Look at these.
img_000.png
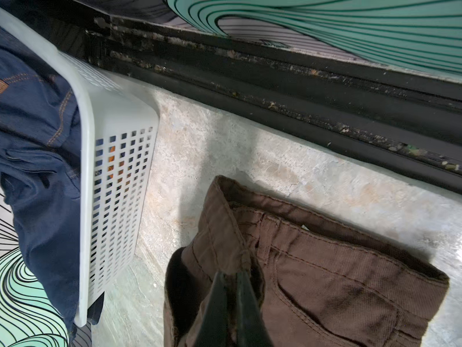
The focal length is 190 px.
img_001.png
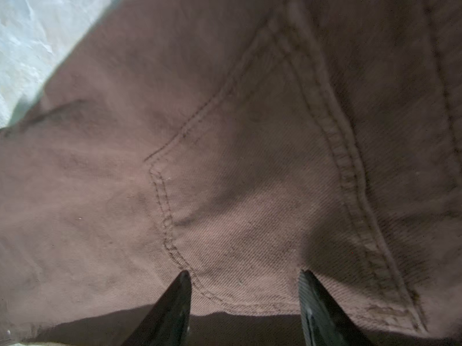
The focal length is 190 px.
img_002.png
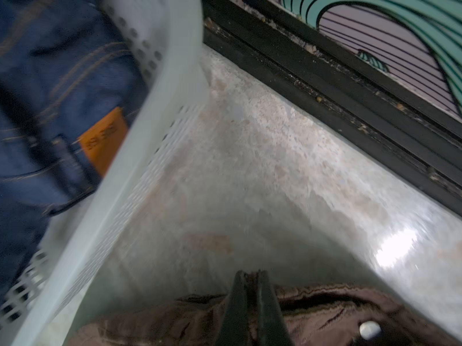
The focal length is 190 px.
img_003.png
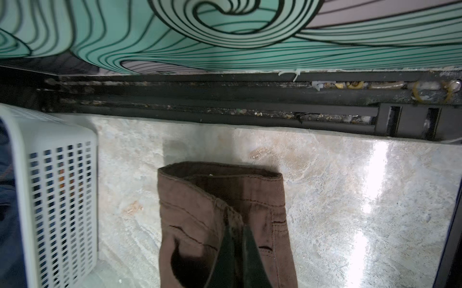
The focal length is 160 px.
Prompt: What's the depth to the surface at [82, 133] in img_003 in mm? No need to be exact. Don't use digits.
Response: Two hundred sixty-three millimetres.

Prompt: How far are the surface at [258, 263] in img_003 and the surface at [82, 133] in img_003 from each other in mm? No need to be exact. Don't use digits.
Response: Three hundred thirty-one millimetres.

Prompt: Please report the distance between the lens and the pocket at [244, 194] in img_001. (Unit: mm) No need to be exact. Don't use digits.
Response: One hundred three millimetres.

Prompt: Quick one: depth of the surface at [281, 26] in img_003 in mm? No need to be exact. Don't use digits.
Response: One hundred twenty-five millimetres.

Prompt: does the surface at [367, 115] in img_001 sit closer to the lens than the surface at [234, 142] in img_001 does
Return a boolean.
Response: True

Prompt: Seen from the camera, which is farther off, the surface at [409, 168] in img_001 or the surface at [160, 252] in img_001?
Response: The surface at [160, 252] in img_001.

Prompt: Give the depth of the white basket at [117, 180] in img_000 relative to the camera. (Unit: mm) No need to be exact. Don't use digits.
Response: Two hundred twenty-two millimetres.

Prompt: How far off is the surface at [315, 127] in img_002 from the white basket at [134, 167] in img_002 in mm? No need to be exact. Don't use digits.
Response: One hundred thirty-six millimetres.

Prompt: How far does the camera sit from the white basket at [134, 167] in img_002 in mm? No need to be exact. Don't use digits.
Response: Ninety-one millimetres.

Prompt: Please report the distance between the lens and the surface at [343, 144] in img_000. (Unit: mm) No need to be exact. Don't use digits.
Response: One hundred seventy-two millimetres.

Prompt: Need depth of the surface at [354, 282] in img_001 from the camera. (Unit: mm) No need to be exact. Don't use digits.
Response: Eighty-five millimetres.

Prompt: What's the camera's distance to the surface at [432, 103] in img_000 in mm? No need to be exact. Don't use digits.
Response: One hundred sixty-four millimetres.

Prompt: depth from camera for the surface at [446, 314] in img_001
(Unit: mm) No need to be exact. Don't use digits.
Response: Seventy millimetres.

